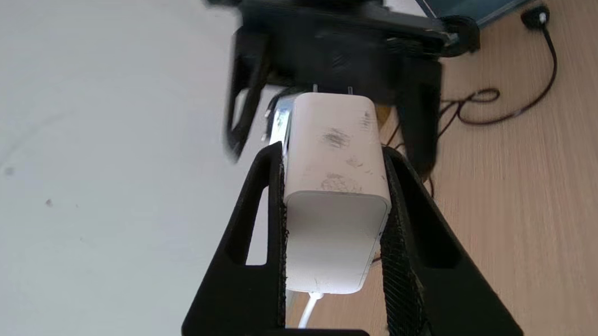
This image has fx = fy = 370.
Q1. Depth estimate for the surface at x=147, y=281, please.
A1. 41.9 cm.

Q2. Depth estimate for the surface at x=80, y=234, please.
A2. 39.3 cm.

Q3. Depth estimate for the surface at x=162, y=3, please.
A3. 49.4 cm.

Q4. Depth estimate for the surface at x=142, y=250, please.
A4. 42.6 cm.

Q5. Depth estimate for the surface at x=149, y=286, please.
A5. 41.8 cm.

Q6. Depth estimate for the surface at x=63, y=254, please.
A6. 37.7 cm.

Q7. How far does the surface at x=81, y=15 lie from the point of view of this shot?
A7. 41.5 cm.

